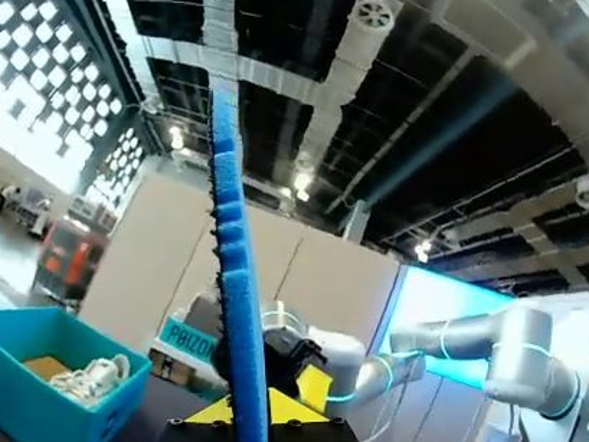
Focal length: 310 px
does the point at <84, 100> sit further than 3.1 m away from the lens
=> yes
What is the distance between the point at <362, 33> and the point at <91, 77>, measured point to point (meters)? Answer in a sentence.
=> In the real scene, the point at <362, 33> and the point at <91, 77> are separated by 6.92 m, point to point.
Quick one: the point at <464, 265> nearer the lens than the point at <435, 82>?
=> no
Along the viewing direction, how far away is the point at <362, 33> (meters)? Answer in a sentence.
=> From where the picture was taken, the point at <362, 33> is about 3.97 m away.
